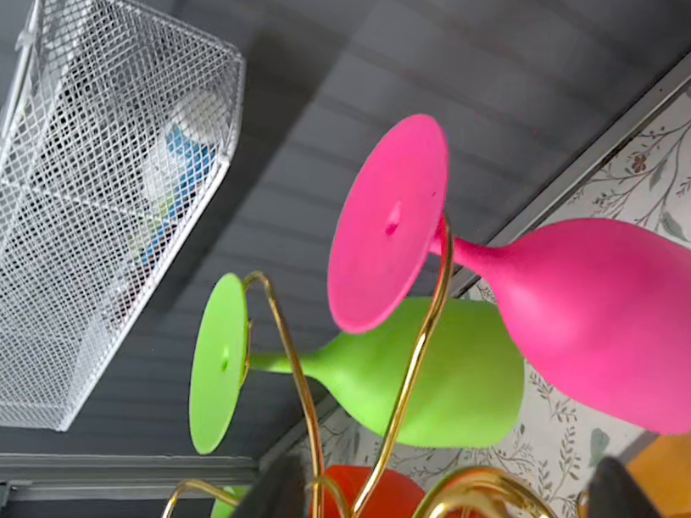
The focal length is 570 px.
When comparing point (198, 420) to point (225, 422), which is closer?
point (225, 422)

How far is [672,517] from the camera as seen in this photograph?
0.386m

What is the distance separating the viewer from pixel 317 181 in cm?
57.0

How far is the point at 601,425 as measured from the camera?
483mm

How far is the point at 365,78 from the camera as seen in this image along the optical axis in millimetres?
470

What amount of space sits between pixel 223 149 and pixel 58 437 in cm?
74.5

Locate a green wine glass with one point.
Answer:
[435,378]

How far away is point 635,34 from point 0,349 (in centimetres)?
55.1

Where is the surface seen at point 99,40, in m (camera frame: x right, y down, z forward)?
(-0.153, -0.133, 0.380)

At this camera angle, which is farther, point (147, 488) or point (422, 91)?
point (147, 488)

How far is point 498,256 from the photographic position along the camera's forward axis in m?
0.221

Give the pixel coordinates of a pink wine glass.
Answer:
[621,325]

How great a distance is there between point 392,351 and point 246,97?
0.261 metres

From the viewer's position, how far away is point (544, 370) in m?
0.240

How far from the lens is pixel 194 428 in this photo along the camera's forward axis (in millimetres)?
305

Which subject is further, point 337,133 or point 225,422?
point 337,133

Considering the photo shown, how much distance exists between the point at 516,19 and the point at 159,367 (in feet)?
2.050

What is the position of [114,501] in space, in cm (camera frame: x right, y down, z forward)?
(-34.3, 34.1, 104.3)

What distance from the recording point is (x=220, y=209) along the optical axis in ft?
1.932
